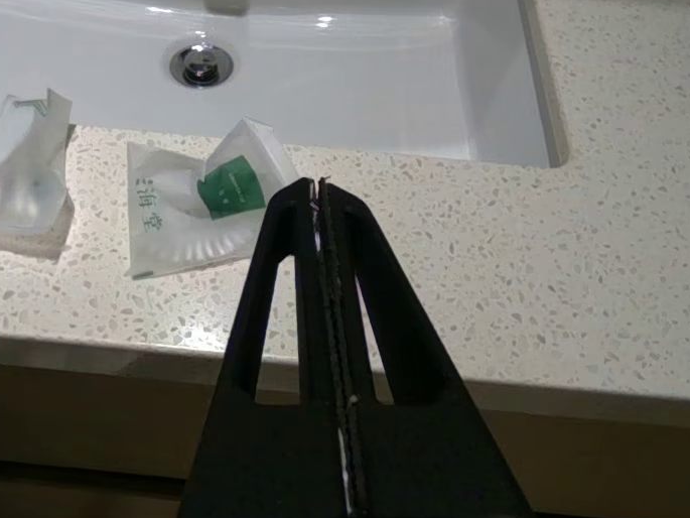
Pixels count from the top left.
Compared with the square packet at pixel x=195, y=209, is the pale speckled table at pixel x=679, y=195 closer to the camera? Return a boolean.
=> false
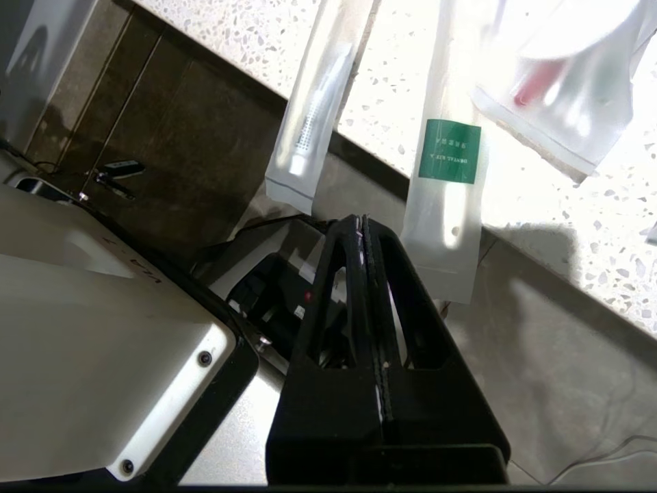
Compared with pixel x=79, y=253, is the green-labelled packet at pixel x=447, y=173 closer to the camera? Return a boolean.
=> true
